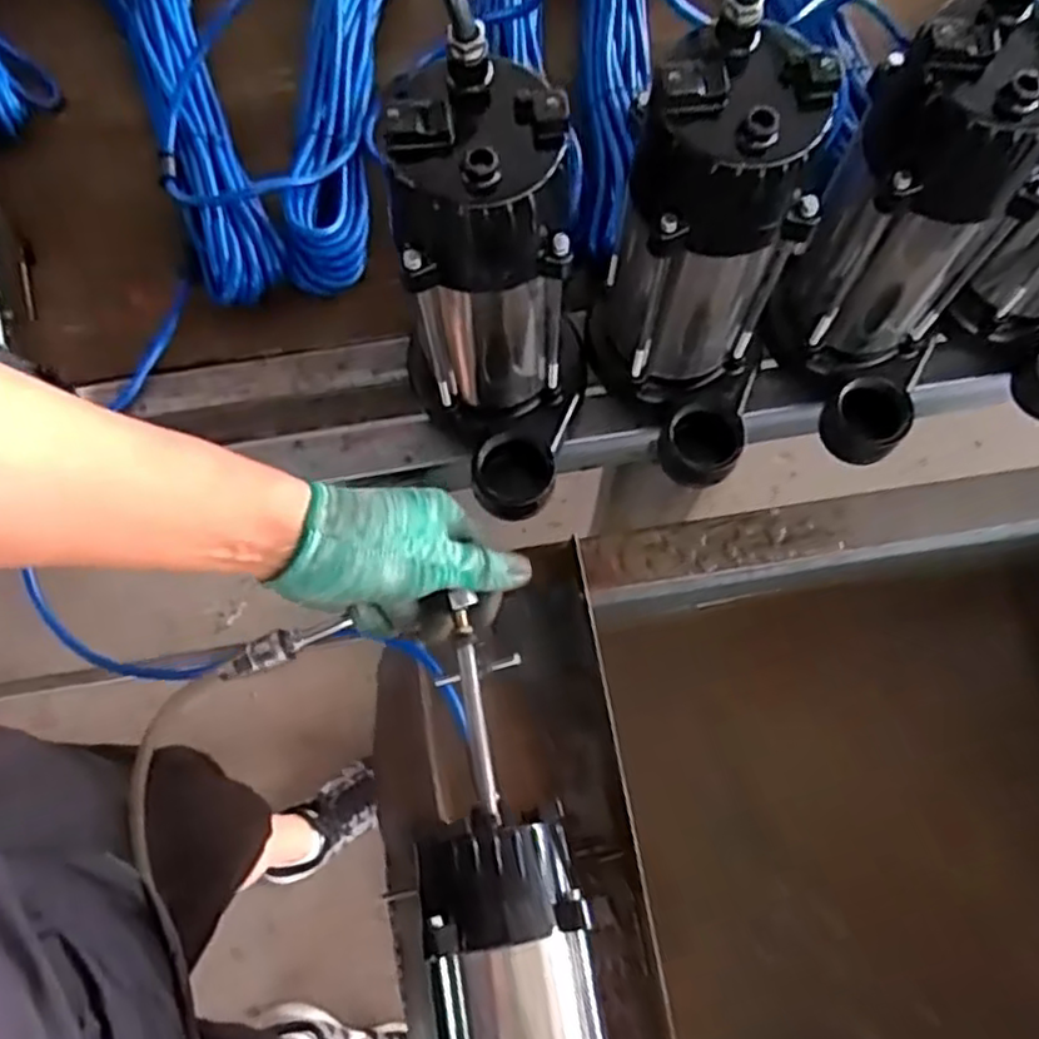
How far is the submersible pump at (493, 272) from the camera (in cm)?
47.2
